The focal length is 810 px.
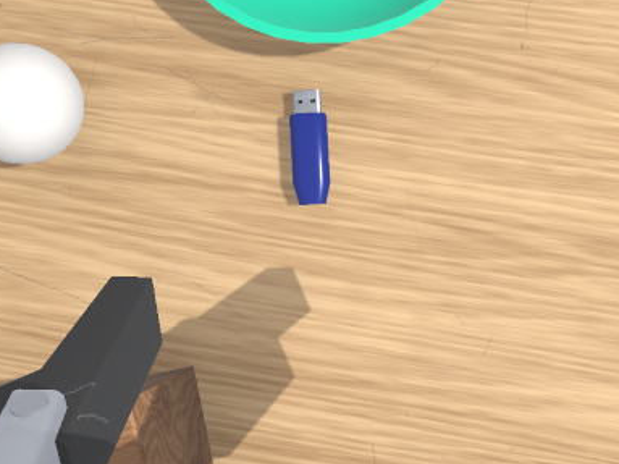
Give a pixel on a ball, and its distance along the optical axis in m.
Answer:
(18, 102), 0.221 m

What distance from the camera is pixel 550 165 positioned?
0.23 metres

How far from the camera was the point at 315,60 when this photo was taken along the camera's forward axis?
240 mm

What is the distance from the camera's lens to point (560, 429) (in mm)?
228

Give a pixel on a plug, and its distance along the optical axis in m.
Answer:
(309, 147), 0.233 m

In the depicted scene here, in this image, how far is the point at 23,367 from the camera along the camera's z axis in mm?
255

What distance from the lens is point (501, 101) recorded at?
0.23m

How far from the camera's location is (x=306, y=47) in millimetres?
241

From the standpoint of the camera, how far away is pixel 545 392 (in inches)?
9.02
